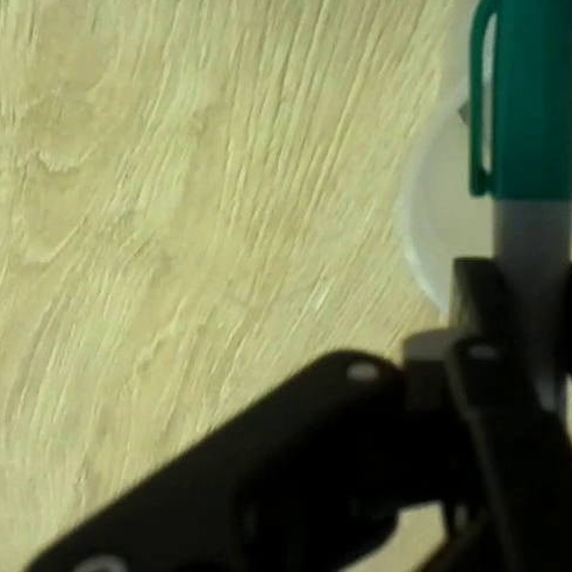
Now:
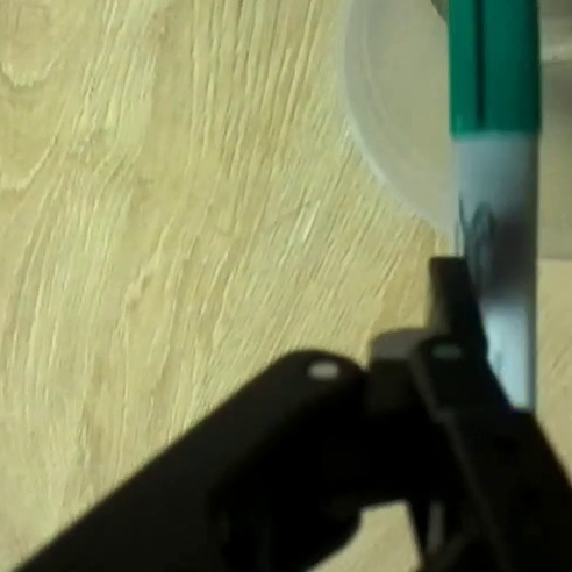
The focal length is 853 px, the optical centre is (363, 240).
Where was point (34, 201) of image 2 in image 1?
[57, 273]
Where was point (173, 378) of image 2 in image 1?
[178, 430]
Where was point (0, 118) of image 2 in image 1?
[32, 199]
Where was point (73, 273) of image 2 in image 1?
[89, 337]
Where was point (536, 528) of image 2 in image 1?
on the gripper
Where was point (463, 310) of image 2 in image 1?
on the gripper
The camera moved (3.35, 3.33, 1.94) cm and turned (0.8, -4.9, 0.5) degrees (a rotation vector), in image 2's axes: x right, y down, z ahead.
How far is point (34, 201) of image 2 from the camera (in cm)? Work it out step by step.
Match in image 1: (57, 273)
Lens distortion: small
Corrected for the turn = (57, 273) rotated by (-0.8, 4.9, -0.5) degrees = (137, 286)
Shift in x = 137 - 34 = 103 px
Pixels from centre = 137 - 363 = -226 px
Depth = (focal length * move right - pixels from centre * move ahead) / shift = (853 * 3.35 - (-226) * 1.94) / 103 = (2857.55 - (-438.44)) / 103 = 3295.99 / 103 = 32.0 cm
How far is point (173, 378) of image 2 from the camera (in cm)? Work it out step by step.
Match in image 1: (178, 430)
Lens distortion: small
Corrected for the turn = (178, 430) rotated by (-0.8, 4.9, -0.5) degrees = (254, 441)
Shift in x = 254 - 173 = 81 px
Pixels from centre = 254 - 363 = -109 px
Depth = (focal length * move right - pixels from centre * move ahead) / shift = (853 * 3.35 - (-109) * 1.94) / 81 = (2857.55 - (-211.46)) / 81 = 3069.01 / 81 = 37.9 cm
